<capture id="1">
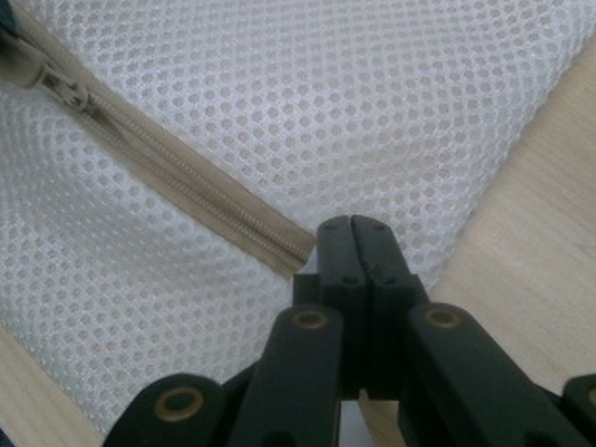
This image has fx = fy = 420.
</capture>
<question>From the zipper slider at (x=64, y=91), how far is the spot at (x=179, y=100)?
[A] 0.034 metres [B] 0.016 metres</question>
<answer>A</answer>
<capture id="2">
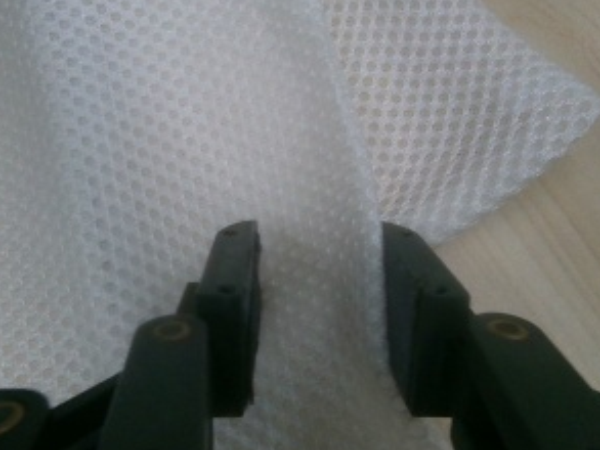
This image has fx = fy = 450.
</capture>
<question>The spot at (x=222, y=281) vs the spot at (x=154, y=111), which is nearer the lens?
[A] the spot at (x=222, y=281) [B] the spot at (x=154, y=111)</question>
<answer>A</answer>
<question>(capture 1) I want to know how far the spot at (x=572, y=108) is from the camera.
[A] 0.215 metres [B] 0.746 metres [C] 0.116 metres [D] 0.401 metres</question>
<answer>C</answer>
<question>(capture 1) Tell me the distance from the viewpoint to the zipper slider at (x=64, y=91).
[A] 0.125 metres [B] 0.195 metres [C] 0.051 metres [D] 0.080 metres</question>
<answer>A</answer>
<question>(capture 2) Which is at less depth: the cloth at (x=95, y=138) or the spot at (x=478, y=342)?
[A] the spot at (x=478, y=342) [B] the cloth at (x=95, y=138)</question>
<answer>A</answer>
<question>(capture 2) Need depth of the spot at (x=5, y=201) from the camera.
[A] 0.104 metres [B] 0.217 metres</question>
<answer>A</answer>
